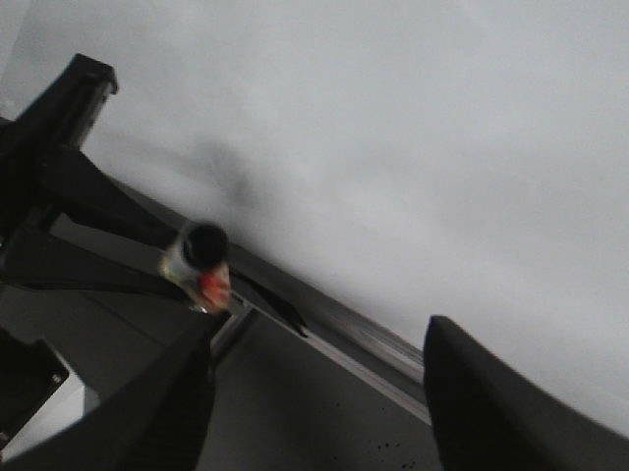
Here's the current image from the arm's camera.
Is the surface at column 292, row 159 less than 120 mm from the camera?
(A) Yes
(B) No

B

Is the surface at column 308, row 230 less than 170 mm from the camera?
(A) Yes
(B) No

B

Is the surface at column 40, row 206 less than 90 mm from the camera?
(A) No
(B) Yes

A

Is the surface at column 23, row 246 less than 100 mm from the camera?
(A) No
(B) Yes

A

Is the surface at column 550, row 297 less than 90 mm from the camera?
(A) No
(B) Yes

A

Is the surface at column 527, row 301 less than 90 mm from the camera?
(A) Yes
(B) No

B

